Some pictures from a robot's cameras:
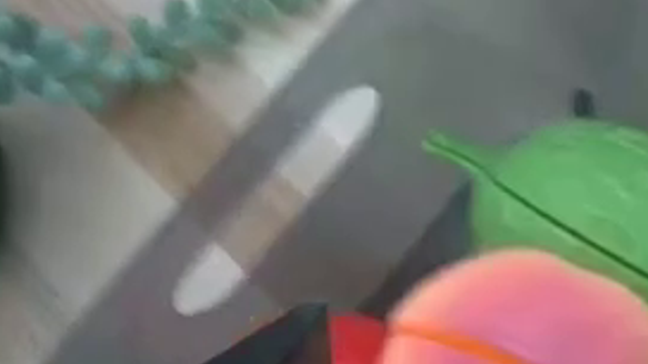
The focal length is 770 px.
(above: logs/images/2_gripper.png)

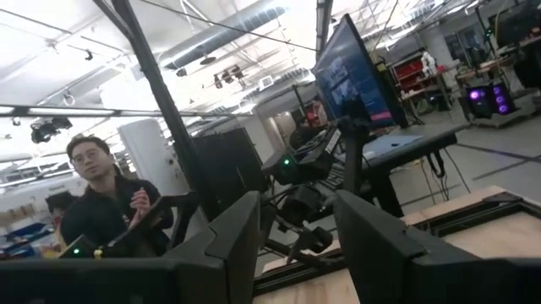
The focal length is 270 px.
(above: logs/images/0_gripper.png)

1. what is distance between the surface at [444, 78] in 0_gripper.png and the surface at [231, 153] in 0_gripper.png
I get 3.966 m.
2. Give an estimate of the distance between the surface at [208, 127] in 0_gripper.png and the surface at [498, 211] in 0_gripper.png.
Close to 4.577 m.
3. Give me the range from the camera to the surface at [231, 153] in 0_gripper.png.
It's 4.838 m away.
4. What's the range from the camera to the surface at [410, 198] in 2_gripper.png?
0.211 m.
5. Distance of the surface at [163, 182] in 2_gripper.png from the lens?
That's 0.242 m.
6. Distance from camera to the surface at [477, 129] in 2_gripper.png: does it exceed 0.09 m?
yes
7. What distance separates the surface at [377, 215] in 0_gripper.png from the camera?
0.081 m from the camera.
